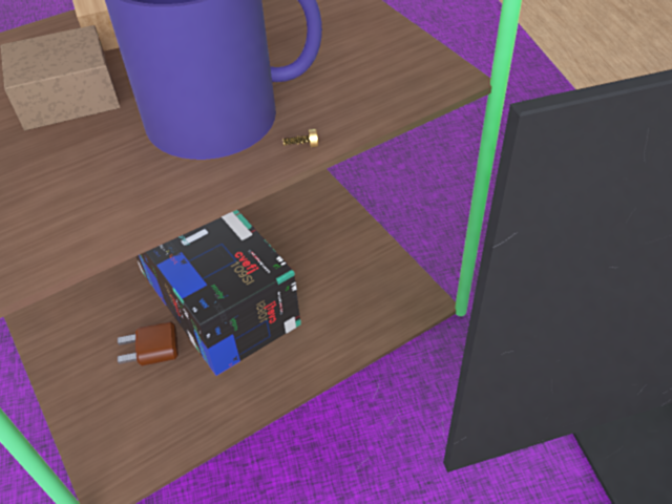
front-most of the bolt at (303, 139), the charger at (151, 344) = the bolt
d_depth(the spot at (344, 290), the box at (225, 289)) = 10 centimetres
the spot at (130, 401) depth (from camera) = 64 centimetres
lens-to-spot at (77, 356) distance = 68 centimetres
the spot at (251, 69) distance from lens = 42 centimetres
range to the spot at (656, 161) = 29 centimetres
